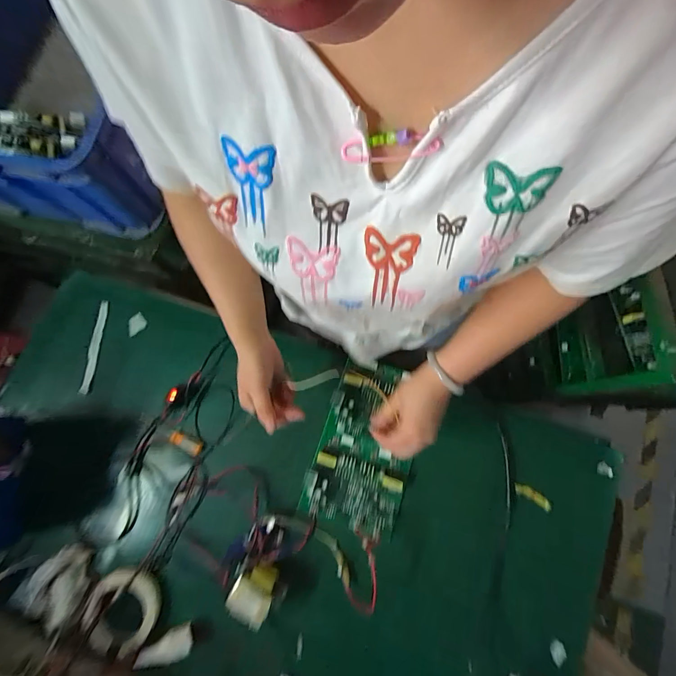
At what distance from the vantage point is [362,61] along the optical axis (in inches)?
7.29

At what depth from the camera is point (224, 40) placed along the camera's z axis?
7.59 inches

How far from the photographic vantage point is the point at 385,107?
0.651 feet

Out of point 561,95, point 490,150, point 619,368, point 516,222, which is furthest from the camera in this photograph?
point 619,368

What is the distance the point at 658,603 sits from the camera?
1166mm

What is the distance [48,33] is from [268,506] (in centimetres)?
102.3

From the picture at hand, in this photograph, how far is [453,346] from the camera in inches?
17.10

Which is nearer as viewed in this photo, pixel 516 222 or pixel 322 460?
pixel 516 222

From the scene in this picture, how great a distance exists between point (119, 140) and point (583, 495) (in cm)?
91.6

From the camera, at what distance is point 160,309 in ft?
2.125

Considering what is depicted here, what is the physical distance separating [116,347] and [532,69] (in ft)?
2.210

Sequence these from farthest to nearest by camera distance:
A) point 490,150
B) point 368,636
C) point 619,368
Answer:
point 619,368 > point 368,636 > point 490,150

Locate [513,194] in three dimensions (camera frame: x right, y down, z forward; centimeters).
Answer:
(10.3, -8.4, 20.8)

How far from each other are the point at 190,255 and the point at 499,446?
54.0 cm

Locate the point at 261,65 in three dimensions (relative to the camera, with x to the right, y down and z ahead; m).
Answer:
(-0.043, -0.153, 0.199)

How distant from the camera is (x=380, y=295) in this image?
293 millimetres

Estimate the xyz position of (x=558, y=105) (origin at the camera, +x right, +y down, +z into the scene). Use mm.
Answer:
(109, -114, 174)

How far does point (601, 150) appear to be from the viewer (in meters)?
0.184

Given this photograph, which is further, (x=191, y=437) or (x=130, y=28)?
(x=191, y=437)

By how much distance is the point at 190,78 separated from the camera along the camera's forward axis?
215 mm

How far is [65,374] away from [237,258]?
1.286ft

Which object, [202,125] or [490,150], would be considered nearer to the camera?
[490,150]

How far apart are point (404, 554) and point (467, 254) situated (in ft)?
1.630
